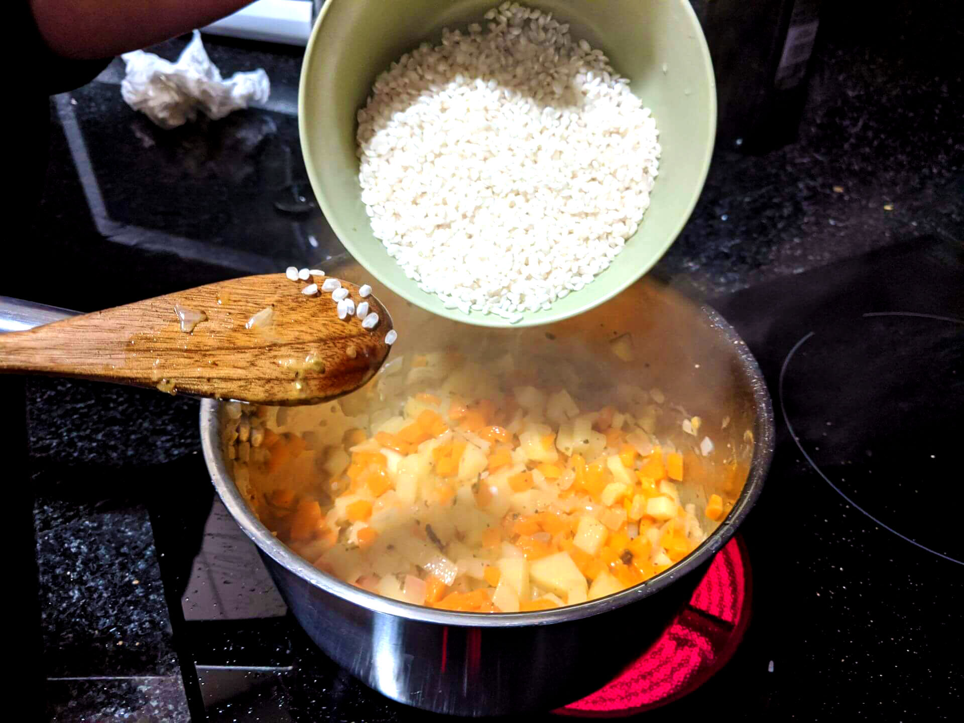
Which one is deeper in the image, the pot rim or the crumpled white tissue?
The crumpled white tissue
Which is closer to where the photo was taken from, the surface at (84, 432) or the surface at (732, 80)?
The surface at (84, 432)
Find which of the surface at (893, 522) and the surface at (132, 217) lies farther from the camera.
The surface at (132, 217)
In the actual world, the pot rim at (508, 617) is how far from the crumpled white tissue at (188, 86) (millimeters)? Roughly is fine.
434 mm
